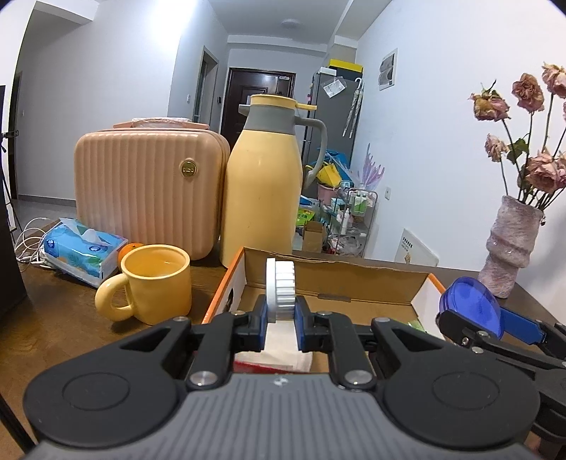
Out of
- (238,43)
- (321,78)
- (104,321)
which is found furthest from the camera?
(238,43)

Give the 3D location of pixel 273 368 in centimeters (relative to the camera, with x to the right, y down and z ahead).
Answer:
(-0.7, 10.9, 20.0)

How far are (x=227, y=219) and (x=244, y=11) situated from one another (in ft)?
12.136

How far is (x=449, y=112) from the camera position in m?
1.040

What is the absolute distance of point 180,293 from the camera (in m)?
0.314

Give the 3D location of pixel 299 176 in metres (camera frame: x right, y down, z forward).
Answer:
(0.030, -0.102, 0.446)

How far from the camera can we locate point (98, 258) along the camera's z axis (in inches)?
12.90

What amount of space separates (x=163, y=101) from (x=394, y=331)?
2765 millimetres

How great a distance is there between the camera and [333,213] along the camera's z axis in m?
2.338

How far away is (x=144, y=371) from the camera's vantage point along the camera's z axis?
0.185 ft

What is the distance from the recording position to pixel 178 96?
2386mm

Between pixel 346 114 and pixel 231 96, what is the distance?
7.875ft

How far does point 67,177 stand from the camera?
2393 millimetres

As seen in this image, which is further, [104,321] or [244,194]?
[244,194]

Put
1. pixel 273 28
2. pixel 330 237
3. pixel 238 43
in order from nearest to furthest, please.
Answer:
pixel 330 237
pixel 273 28
pixel 238 43

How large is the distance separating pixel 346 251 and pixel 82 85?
11.083 ft

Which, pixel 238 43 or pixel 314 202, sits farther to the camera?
pixel 238 43

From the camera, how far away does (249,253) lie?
40.8 cm

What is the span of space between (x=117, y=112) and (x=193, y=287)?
2758 millimetres

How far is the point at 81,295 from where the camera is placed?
315mm

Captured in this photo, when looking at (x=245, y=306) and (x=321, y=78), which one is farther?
(x=321, y=78)

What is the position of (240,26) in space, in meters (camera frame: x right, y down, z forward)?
(-0.649, -3.240, 3.096)

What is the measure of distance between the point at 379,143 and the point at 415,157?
0.687m
